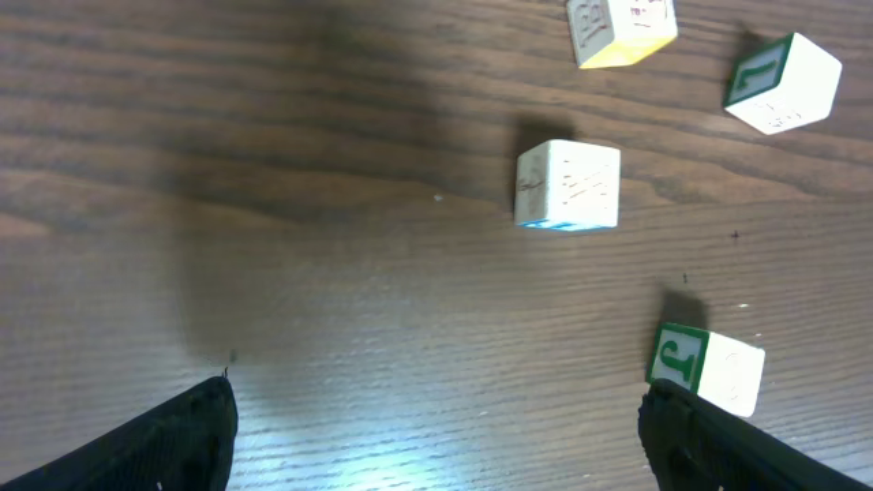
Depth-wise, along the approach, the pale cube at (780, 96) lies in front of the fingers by 5.4 in.
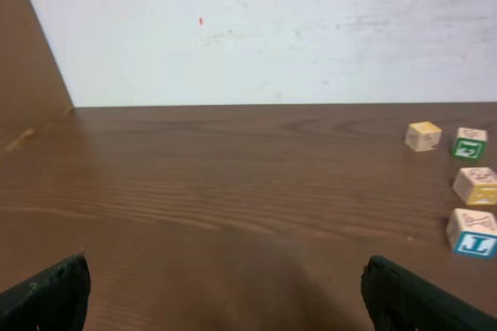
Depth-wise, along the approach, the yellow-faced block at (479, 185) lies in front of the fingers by 7.8 in.
